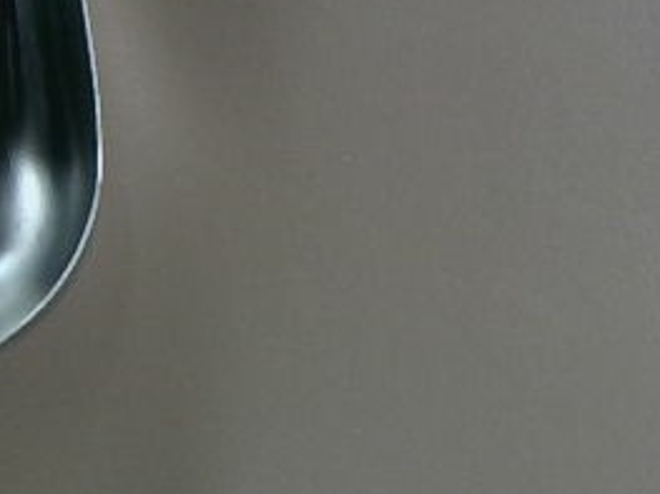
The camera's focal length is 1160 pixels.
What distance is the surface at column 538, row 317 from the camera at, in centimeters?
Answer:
~32.9 centimeters
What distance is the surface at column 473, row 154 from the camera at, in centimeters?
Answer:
~32.6 centimeters
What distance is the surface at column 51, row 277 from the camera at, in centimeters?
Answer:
~29.8 centimeters
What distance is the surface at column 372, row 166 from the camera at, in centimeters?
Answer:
~32.8 centimeters
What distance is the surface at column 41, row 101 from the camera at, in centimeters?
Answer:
~31.0 centimeters
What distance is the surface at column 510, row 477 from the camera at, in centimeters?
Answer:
~33.2 centimeters
